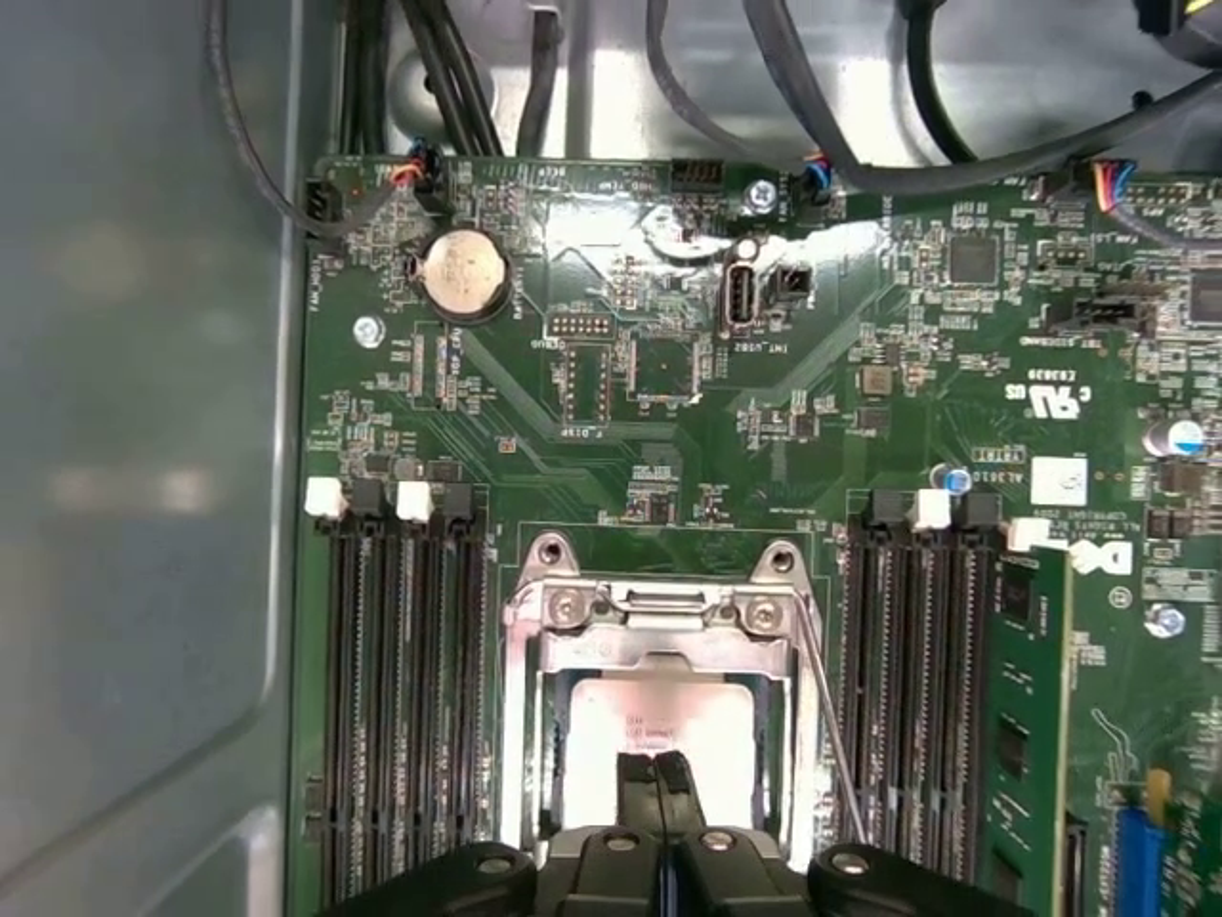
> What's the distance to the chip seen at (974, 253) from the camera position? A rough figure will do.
about 18 centimeters
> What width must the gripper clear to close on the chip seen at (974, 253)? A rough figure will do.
about 1 centimeter
